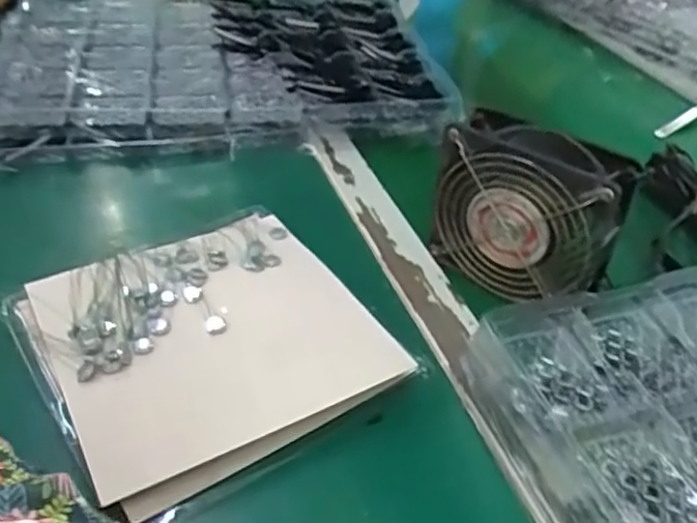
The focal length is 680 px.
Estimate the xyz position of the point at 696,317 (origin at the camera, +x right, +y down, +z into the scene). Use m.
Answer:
(0.216, 0.035, 0.443)

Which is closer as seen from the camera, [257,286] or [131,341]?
[131,341]

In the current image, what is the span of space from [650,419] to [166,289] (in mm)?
297

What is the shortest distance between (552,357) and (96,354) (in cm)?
26.8

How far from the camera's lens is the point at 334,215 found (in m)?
0.682

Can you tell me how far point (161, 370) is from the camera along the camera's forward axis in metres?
0.399

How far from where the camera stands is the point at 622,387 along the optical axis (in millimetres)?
386

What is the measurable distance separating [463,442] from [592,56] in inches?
27.37

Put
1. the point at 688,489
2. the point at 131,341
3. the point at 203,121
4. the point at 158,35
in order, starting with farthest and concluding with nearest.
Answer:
the point at 158,35 → the point at 203,121 → the point at 131,341 → the point at 688,489

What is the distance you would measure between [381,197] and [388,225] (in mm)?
37

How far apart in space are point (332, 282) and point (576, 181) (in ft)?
0.537

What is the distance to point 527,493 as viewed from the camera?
378 mm

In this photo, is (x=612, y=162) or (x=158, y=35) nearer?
(x=612, y=162)

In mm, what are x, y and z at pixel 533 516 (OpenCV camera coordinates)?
(98, 136, 370)

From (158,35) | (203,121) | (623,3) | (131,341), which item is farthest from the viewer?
(623,3)

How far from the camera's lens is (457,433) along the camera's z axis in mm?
400

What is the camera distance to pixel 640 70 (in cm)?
88.1

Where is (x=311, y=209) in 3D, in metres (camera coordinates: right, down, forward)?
(-0.038, -0.052, 0.679)

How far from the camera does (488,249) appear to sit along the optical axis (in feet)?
1.618

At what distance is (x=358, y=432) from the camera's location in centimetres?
39.4

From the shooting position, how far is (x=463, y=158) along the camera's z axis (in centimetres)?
47.4

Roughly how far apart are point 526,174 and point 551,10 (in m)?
0.706

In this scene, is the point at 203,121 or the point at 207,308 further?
the point at 203,121
